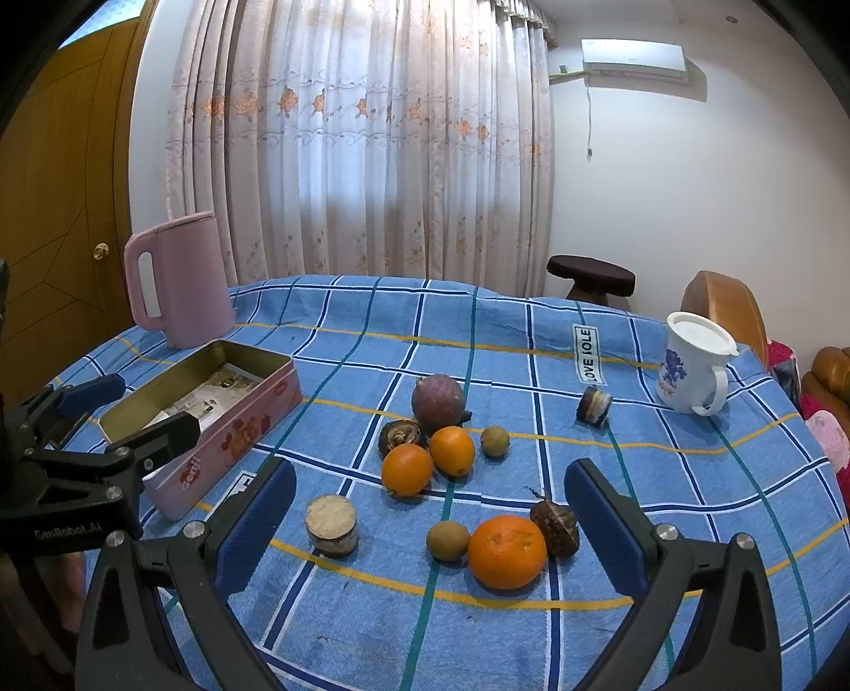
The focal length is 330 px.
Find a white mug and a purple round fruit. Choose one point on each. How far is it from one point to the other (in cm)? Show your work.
White mug: pixel (691, 375), depth ≈ 27.8 cm
Purple round fruit: pixel (438, 402), depth ≈ 27.1 cm
Gap in the image plane ≈ 28.8 cm
Depth gap = 27.8 − 27.1 = 0.7 cm
Total distance = √(gap in the image plane² + depth gap²) = √(28.8² + 0.7²) = 28.8 cm
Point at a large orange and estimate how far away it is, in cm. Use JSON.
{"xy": [506, 555], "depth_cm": 15.3}
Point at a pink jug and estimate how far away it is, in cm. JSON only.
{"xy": [184, 248], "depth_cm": 37.7}
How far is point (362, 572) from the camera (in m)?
0.17
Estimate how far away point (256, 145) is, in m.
0.82
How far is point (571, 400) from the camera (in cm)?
33.4
